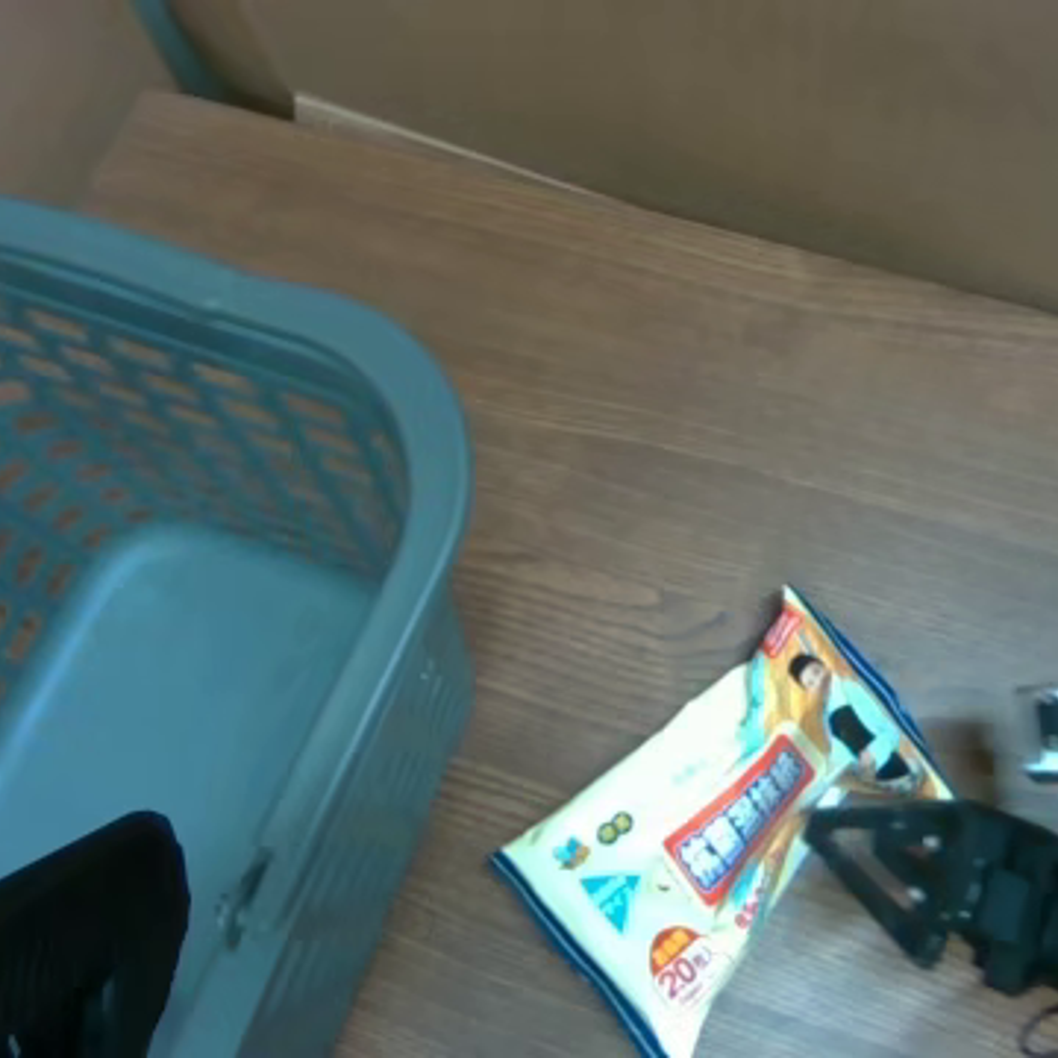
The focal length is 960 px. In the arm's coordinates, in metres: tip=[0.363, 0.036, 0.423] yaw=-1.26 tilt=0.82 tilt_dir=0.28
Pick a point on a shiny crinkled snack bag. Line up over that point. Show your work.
Shiny crinkled snack bag: pixel (648, 871)
Spot straight below the gripper: (638, 889)
Offset right in the image ≈ 0.004 m
Offset up in the image ≈ 0.009 m
Image right, in the arm's axes = (cos(yaw), sin(yaw)) = (cos(-1.26), sin(-1.26)) = (0.306, -0.952)
Image up, in the arm's axes = (-sin(yaw), cos(yaw)) = (0.952, 0.306)
Move = offset right × image right + offset up × image up = 0.004 × (0.306, -0.952) + 0.009 × (0.952, 0.306) = (0.010, -0.001) m
Target = tip + move = (0.363, 0.036) + (0.010, -0.001) = (0.373, 0.035) m
Distance to move = √(0.010² + (-0.001)²) = 0.010 m
Lined up before the move (within 0.02 m)? 0.010 < 0.02, so yes
